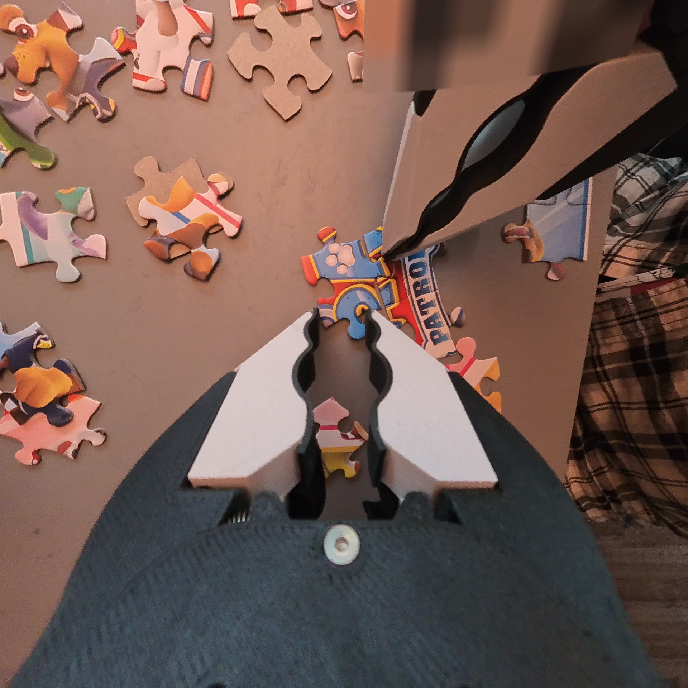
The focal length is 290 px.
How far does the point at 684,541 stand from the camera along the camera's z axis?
3.715 ft

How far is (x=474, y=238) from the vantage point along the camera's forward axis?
0.16 m

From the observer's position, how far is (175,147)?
0.457 ft

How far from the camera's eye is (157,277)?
144 mm

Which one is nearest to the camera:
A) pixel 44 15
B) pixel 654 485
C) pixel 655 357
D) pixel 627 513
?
pixel 44 15

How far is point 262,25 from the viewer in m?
0.14

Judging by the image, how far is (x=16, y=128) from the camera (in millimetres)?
130

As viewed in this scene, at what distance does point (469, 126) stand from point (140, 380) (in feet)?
0.58

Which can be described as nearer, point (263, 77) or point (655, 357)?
point (263, 77)

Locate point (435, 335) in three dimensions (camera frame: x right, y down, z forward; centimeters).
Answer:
(5.2, -0.5, 16.2)

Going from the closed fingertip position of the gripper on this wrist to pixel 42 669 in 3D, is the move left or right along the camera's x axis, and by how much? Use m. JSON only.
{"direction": "left", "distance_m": 0.042}

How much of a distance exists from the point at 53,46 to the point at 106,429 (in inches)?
7.01

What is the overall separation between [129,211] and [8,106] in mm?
64

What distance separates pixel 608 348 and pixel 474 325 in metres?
0.17

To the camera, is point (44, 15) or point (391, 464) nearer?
point (391, 464)

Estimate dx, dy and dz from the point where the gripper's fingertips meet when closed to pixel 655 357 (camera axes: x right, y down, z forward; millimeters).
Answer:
(238, 26, 69)

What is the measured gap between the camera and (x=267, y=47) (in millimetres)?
139

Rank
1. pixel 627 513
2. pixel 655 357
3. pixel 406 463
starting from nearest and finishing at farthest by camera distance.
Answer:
pixel 406 463 < pixel 655 357 < pixel 627 513

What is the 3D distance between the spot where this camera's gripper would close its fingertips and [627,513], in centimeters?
41.5

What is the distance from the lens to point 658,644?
118.3 centimetres

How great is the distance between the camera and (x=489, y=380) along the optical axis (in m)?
0.17

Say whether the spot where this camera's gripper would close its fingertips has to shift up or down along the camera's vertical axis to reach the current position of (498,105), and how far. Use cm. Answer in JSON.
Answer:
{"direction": "up", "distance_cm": 5.6}

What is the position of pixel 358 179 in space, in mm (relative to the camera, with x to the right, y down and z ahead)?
(7, -85, 149)

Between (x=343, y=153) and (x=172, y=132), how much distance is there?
83 mm

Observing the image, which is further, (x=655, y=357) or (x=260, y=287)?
(x=655, y=357)

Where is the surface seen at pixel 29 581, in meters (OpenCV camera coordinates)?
(-0.164, 0.124, 0.150)

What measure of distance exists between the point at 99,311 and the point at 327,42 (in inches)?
6.82
